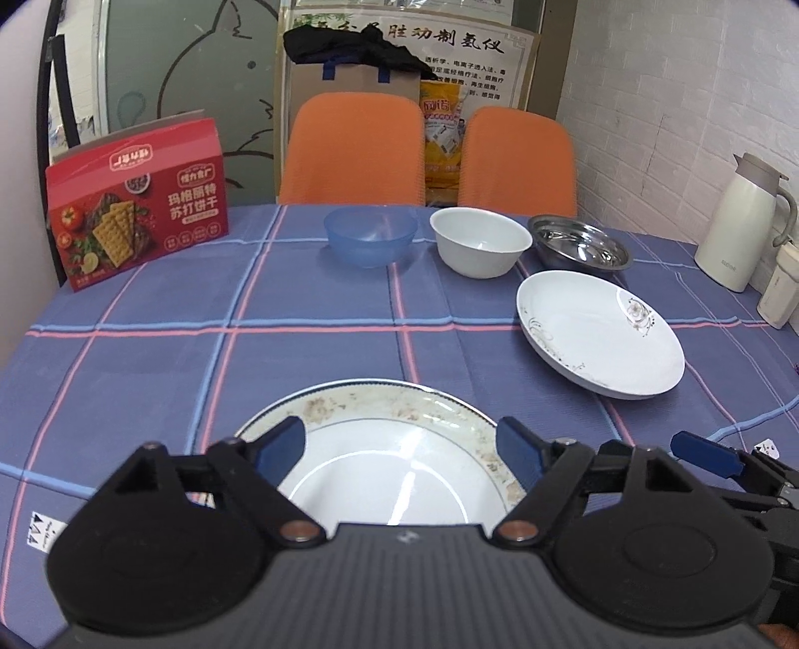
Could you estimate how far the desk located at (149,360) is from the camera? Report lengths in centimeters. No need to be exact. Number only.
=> 25
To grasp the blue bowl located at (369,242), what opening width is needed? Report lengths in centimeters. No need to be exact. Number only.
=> 9
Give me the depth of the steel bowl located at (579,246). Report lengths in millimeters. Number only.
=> 450
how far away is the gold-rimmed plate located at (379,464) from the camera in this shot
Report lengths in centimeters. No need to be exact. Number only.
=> 20
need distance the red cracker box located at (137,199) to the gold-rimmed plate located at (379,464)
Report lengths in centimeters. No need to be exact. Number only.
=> 38
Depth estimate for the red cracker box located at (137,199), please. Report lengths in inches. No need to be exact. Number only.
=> 12
